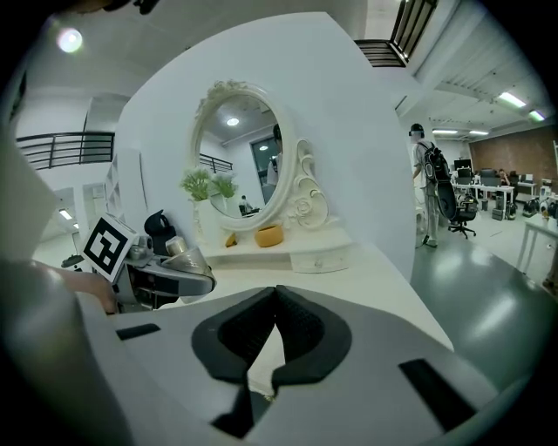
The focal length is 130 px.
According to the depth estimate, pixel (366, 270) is 12.3 in from the camera.
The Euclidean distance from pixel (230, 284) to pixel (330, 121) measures 26.7 in.
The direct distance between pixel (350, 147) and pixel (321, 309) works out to 20.2 in.
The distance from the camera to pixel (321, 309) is 2.6 in.
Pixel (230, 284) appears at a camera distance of 15.9 in.
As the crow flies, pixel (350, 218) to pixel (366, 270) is 7.9 in.
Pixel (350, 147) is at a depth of 15.8 in.
